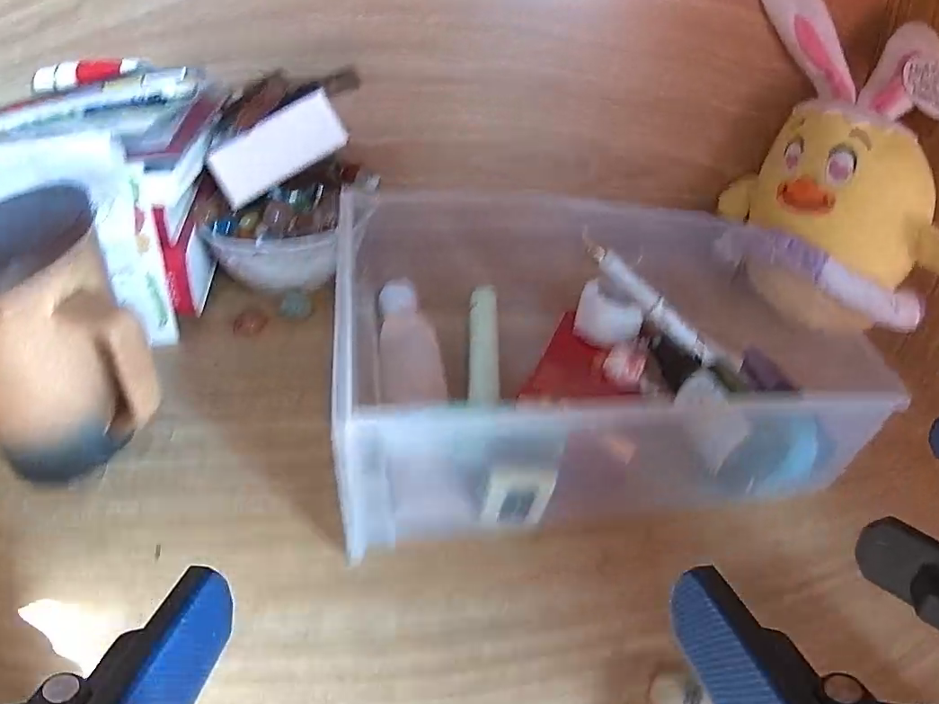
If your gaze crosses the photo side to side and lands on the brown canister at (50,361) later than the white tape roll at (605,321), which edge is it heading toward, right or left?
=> left
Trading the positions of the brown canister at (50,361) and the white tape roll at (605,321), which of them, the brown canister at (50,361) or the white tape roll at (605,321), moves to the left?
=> the white tape roll
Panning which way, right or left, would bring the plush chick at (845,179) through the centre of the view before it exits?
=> right
